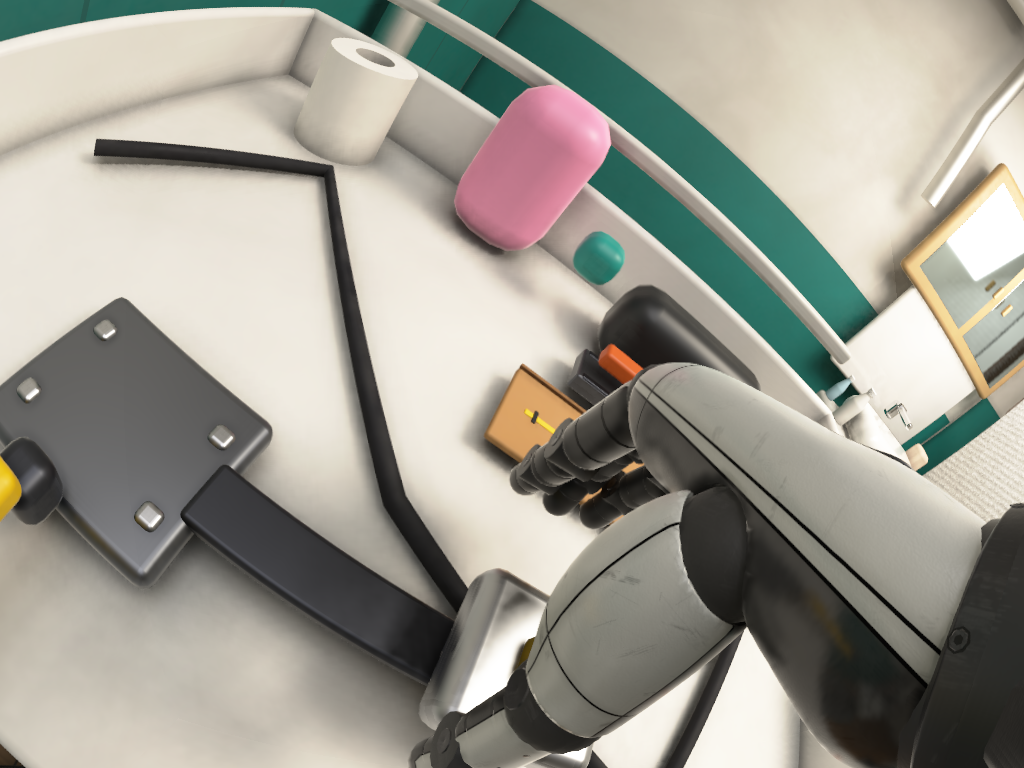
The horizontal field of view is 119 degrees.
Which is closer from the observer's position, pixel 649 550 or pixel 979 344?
pixel 649 550

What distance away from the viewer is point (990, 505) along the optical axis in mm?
1175

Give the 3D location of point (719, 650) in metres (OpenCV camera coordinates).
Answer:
(0.047, 0.060, 0.093)

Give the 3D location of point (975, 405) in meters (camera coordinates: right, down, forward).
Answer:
(2.178, 0.101, 1.598)

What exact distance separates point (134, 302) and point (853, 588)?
388mm

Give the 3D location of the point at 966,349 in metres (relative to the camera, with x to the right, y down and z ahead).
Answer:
(1.842, -0.140, 1.401)

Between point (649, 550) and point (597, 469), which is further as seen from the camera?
point (597, 469)

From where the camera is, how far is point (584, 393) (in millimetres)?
464

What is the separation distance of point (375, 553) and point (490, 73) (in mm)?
1763

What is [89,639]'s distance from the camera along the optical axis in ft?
0.50

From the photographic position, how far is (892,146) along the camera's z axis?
1242 millimetres

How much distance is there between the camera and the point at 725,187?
1552 millimetres

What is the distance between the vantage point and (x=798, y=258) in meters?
1.60

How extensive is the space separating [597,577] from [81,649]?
243 millimetres

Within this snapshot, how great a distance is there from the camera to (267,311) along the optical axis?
0.34 m

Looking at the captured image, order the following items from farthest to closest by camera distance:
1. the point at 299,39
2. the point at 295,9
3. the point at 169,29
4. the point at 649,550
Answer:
the point at 299,39, the point at 295,9, the point at 169,29, the point at 649,550

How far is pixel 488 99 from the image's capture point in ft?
5.27

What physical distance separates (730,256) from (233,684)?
1.89 m

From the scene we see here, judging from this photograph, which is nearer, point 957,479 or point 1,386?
point 1,386

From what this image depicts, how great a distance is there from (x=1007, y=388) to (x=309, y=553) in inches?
105.35

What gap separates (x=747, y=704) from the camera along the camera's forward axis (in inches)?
14.00

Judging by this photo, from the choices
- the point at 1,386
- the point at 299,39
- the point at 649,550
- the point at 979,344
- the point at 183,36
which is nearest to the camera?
the point at 649,550

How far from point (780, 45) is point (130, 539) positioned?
74.95 inches
